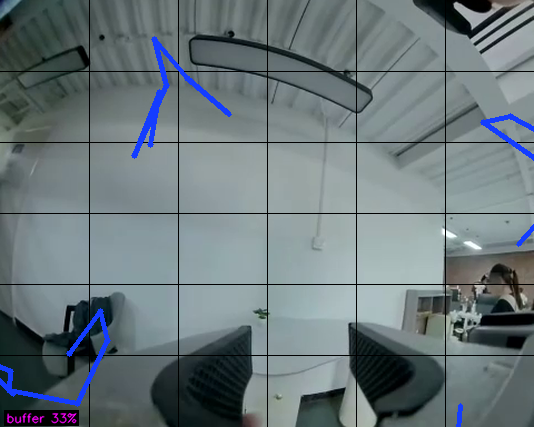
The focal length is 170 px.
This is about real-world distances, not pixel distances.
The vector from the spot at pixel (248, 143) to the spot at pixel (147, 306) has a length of 53.8 inches.
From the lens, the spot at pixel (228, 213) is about 45.2 inches away.
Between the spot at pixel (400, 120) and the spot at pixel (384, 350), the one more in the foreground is the spot at pixel (384, 350).
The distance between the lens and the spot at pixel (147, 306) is 35.4 inches.
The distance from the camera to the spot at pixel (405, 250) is 51.9 inches.
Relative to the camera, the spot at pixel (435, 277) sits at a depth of 51.9 inches.
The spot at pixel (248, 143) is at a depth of 52.1 inches.
